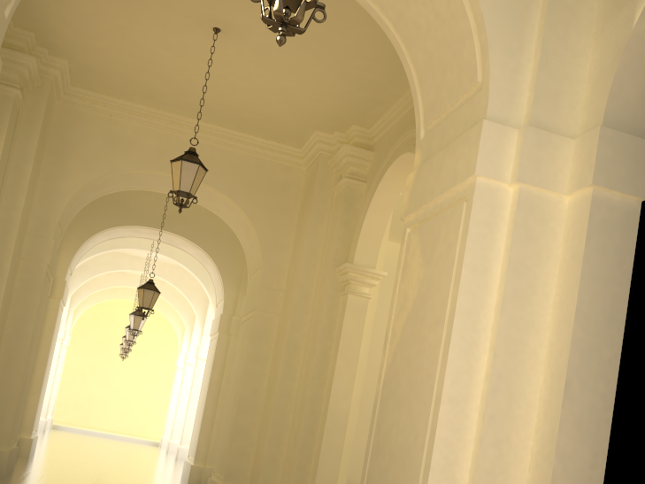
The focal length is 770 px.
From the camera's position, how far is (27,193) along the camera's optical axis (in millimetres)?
12331

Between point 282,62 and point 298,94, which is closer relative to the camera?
point 282,62

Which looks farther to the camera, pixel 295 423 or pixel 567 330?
pixel 295 423

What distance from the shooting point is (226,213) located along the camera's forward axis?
49.0 ft

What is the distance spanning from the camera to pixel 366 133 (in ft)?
42.8

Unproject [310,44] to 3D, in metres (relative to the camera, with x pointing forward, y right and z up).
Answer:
(10.74, -0.15, 2.57)

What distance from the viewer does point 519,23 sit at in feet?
20.2

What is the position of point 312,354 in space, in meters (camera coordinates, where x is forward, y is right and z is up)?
(12.32, -0.15, -1.80)

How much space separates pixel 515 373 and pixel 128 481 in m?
11.6

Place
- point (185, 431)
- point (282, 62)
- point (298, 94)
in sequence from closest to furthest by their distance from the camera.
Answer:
point (282, 62)
point (298, 94)
point (185, 431)

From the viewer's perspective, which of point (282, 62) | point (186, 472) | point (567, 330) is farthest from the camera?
point (186, 472)

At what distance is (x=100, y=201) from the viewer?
17.9 metres

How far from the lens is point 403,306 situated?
661 centimetres

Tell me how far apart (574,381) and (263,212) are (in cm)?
949

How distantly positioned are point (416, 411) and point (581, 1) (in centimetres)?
334

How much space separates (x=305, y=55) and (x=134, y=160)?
422 centimetres

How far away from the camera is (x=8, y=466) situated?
491 inches

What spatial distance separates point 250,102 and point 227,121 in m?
1.07

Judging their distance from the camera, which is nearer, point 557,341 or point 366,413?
point 557,341

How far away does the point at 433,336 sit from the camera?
5.82 m

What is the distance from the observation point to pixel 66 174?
43.9 ft

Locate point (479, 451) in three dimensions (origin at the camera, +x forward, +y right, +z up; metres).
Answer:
(5.29, 1.10, -1.46)

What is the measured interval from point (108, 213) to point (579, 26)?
1360cm
